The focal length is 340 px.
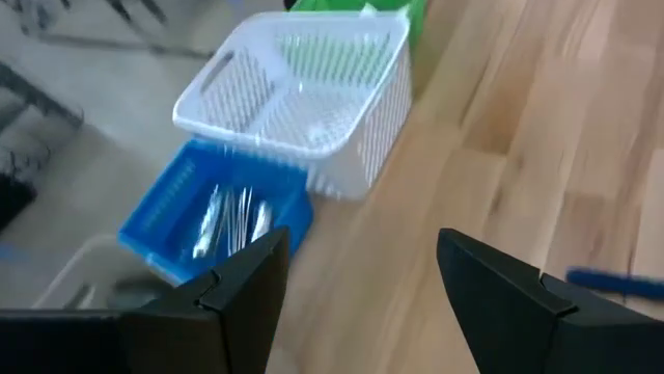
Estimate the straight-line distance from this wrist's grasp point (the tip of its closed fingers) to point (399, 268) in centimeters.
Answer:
15.8

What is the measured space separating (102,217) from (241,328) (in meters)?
2.195

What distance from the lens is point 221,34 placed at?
249.9cm

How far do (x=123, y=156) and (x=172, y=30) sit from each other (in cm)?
135.1

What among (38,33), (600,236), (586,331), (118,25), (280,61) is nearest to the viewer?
(586,331)

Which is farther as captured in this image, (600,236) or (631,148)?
(631,148)

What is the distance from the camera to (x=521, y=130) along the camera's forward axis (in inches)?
11.10

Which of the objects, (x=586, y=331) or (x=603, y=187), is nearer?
(x=586, y=331)

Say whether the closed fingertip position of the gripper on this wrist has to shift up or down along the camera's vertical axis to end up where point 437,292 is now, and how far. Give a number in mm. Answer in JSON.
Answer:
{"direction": "down", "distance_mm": 54}

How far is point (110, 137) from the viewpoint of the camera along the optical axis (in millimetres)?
2266

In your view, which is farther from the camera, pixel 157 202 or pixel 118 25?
pixel 118 25

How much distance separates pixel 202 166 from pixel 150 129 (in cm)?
212.5

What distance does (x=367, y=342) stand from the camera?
0.236 metres

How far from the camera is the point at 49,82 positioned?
3.081 metres

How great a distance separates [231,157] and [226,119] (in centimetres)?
7.9

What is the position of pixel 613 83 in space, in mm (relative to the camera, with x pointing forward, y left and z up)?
(275, -232, 88)

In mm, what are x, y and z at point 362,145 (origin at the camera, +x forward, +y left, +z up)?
(249, -21, 32)

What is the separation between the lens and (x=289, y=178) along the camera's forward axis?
0.911 feet

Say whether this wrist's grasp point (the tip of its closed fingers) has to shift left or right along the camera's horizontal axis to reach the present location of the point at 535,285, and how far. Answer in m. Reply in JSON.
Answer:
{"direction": "right", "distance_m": 0.031}

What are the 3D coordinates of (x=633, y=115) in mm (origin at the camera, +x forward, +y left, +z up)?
(256, -231, 57)

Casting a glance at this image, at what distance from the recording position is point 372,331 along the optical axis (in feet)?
0.783

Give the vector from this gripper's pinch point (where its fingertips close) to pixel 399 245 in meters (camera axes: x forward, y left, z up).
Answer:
(0.156, -0.042, -0.025)

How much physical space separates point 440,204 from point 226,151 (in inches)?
7.54

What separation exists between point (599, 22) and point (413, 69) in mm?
173

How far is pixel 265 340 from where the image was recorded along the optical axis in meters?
0.083

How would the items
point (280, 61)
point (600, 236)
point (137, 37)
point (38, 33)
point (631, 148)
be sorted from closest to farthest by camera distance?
point (600, 236), point (631, 148), point (280, 61), point (137, 37), point (38, 33)

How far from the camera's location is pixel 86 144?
2324mm
